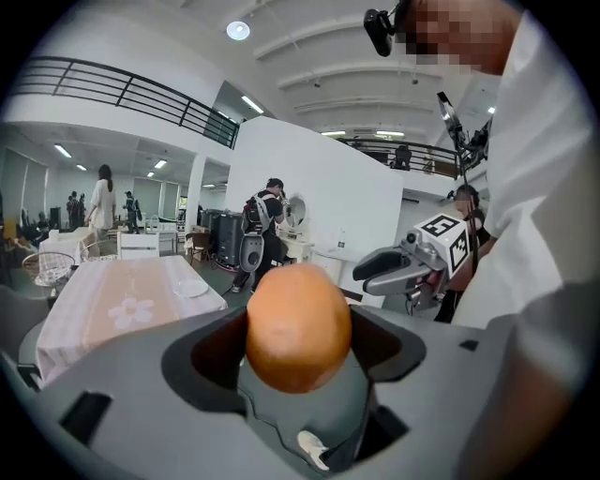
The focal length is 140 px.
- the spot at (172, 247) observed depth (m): 2.93
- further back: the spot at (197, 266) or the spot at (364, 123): spot at (364, 123)
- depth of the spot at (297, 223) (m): 2.65
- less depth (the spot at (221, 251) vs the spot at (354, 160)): spot at (354, 160)
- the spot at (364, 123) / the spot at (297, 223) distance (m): 6.98
